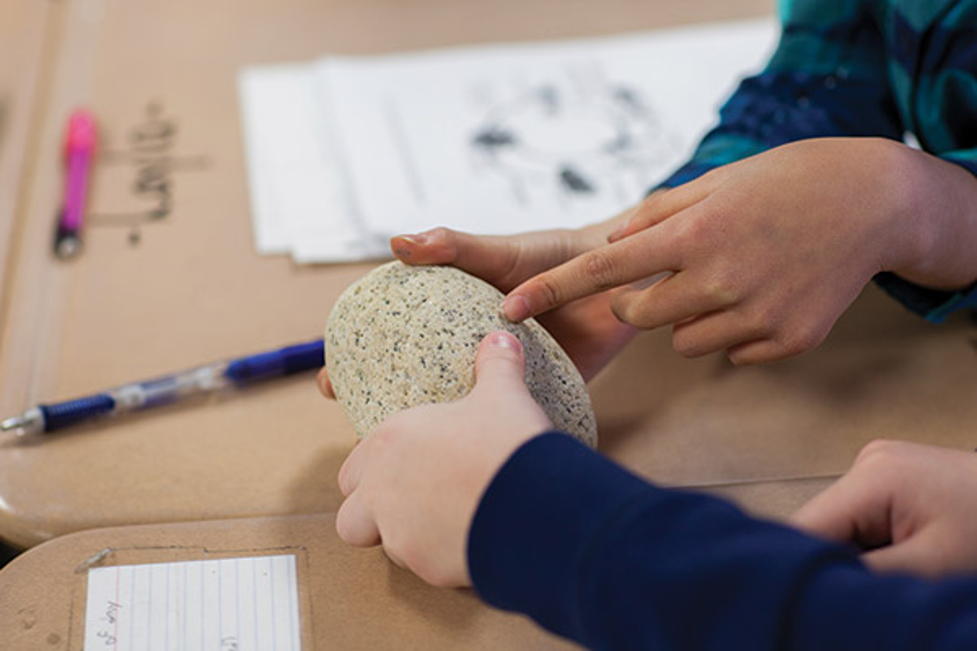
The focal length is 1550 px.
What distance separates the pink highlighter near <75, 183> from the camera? 77.7 centimeters
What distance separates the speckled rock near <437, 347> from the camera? 57.1 centimeters
